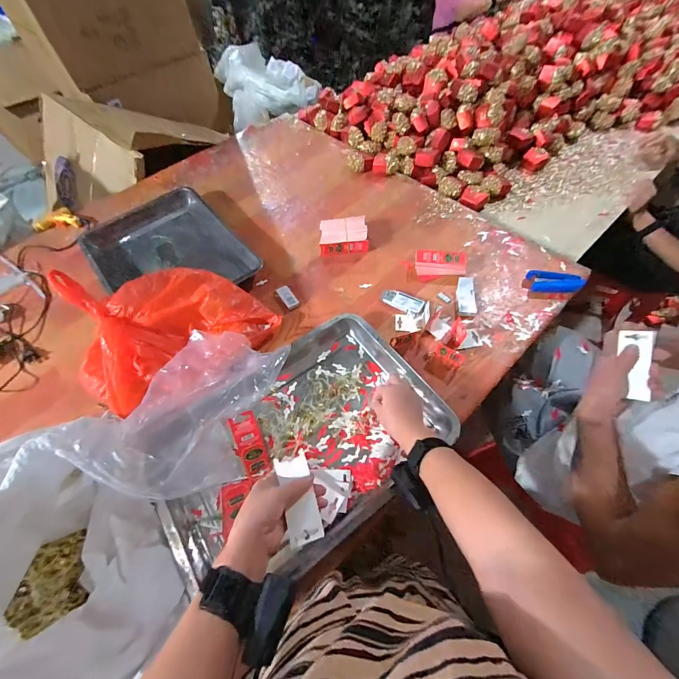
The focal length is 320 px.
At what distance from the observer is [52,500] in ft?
1.518

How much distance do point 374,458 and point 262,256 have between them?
574mm

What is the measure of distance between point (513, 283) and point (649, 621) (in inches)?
45.06

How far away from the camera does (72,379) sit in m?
0.705

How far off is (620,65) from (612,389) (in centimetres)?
131.7

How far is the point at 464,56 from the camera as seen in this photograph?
103.8 cm

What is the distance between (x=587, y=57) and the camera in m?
1.102

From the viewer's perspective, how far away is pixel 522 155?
1.039 m

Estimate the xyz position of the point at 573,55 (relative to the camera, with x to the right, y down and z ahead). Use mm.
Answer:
(817, -994, 1109)

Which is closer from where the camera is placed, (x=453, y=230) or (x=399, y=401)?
(x=399, y=401)

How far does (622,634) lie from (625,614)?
1251mm

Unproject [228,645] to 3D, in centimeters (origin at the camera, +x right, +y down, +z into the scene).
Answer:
(-10.2, 28.3, 29.4)

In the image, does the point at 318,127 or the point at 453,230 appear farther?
the point at 318,127

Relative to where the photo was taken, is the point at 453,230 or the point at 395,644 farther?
the point at 453,230

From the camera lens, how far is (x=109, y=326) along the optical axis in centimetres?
60.3

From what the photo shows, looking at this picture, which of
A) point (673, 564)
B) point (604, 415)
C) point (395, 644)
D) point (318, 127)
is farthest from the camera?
point (318, 127)

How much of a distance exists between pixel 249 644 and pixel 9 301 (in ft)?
3.248

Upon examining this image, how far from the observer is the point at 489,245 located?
32.82 inches

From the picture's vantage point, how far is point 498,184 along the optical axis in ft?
3.089

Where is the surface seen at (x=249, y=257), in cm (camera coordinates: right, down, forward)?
(-23.0, -21.1, 81.5)

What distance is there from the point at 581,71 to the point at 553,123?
0.194m

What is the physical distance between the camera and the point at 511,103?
1008 millimetres

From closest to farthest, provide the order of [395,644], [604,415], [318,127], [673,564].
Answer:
[395,644], [673,564], [604,415], [318,127]
